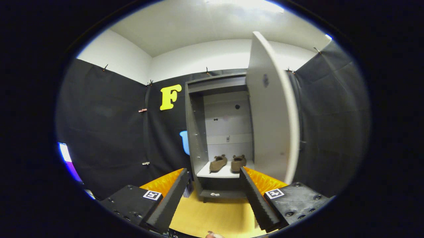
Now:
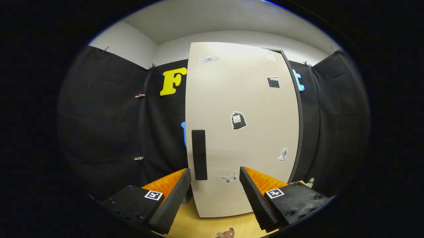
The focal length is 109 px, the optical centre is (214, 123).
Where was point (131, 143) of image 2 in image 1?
[139, 150]
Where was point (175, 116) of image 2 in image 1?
[175, 127]
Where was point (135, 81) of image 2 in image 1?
[137, 97]
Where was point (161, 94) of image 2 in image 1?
[160, 108]
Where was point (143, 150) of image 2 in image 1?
[149, 156]
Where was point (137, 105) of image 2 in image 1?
[141, 118]
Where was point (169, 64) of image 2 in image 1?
[165, 81]
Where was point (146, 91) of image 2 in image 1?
[147, 106]
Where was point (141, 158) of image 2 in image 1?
[148, 163]
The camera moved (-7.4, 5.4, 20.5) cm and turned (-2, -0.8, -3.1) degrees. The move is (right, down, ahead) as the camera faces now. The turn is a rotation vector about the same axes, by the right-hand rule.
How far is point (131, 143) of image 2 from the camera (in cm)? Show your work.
Same point in image 1: (139, 150)
Lens distortion: too large to triangulate
Estimated depth: about 72.5 cm
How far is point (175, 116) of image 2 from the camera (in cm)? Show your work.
Same point in image 1: (175, 127)
Lens distortion: small
Corrected for the turn = (175, 127) rotated by (2, 0.8, 3.1) degrees = (177, 121)
Disparity in y = 121 - 116 = 5 px, too small to triangulate
Estimated depth: about 82.1 cm
